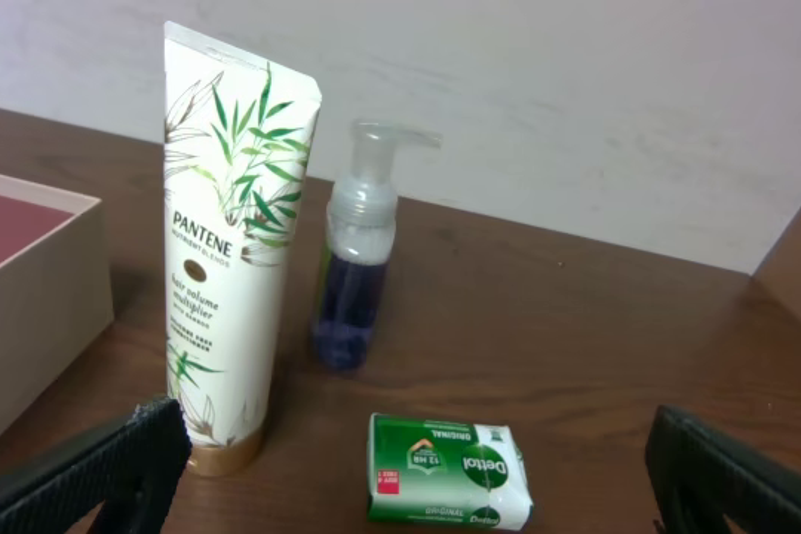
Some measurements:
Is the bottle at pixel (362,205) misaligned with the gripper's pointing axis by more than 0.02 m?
yes

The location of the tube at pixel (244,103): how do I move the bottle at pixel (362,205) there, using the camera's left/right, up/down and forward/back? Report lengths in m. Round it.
0.03 m to the left, then 0.02 m up, then 0.13 m back

